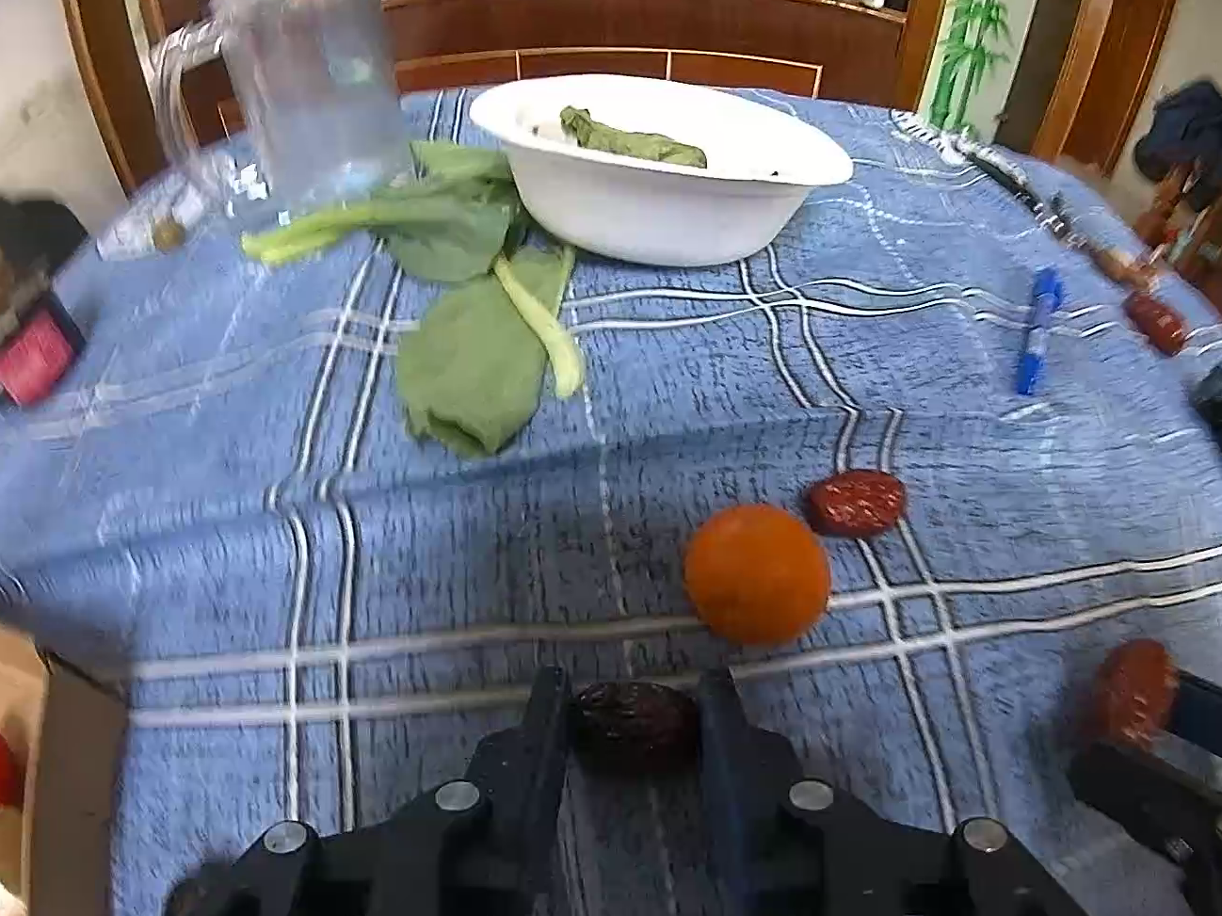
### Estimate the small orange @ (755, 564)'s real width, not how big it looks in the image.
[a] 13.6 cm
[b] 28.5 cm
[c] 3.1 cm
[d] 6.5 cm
c

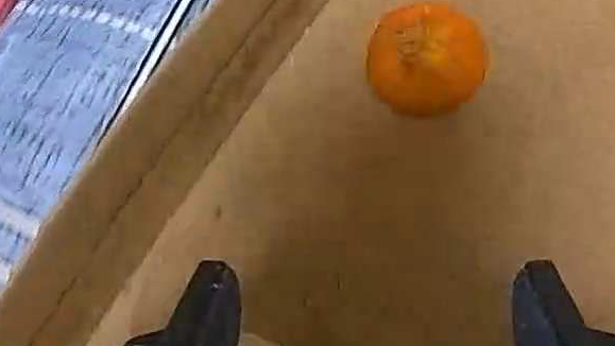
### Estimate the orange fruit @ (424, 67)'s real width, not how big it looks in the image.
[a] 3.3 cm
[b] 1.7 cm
a

